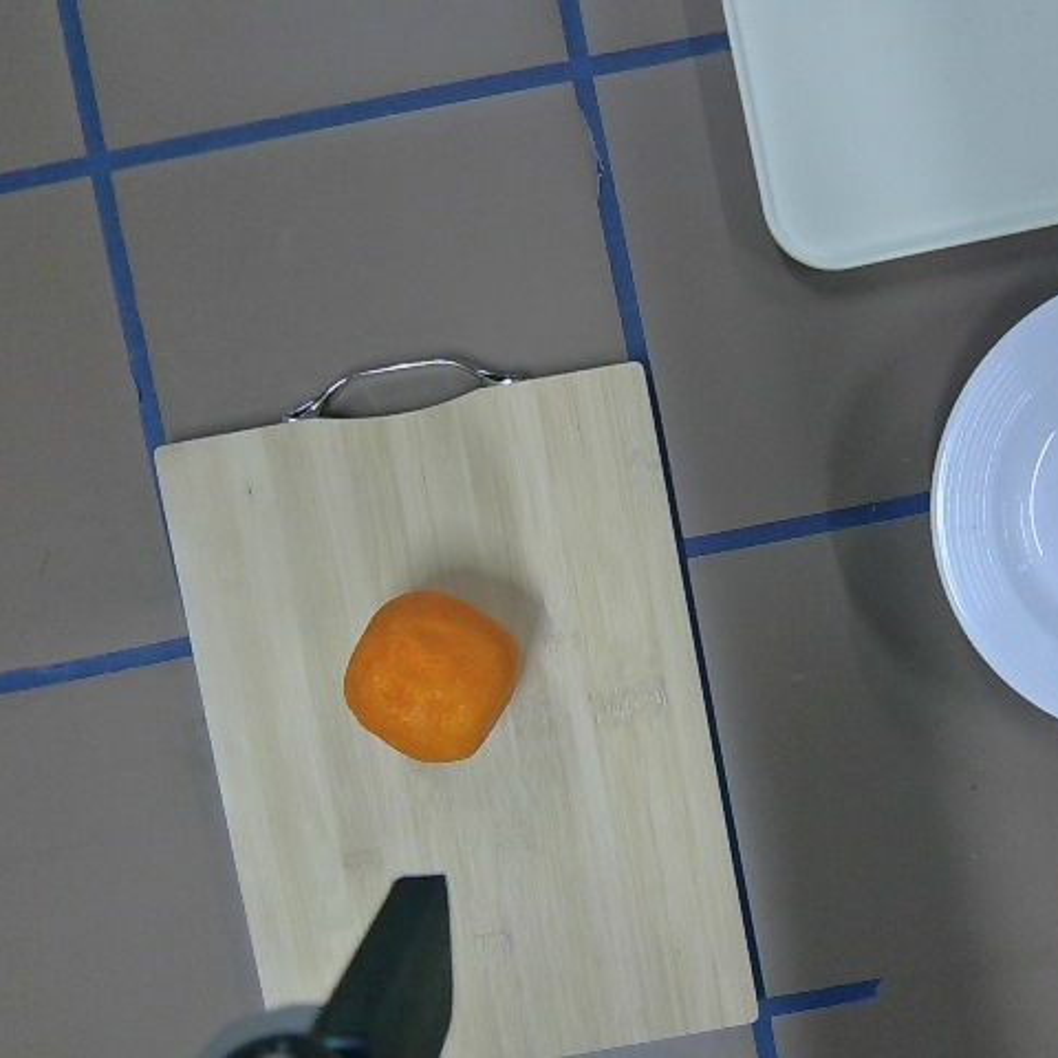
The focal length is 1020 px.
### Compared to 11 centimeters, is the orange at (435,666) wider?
Nope.

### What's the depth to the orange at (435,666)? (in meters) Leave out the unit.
0.435

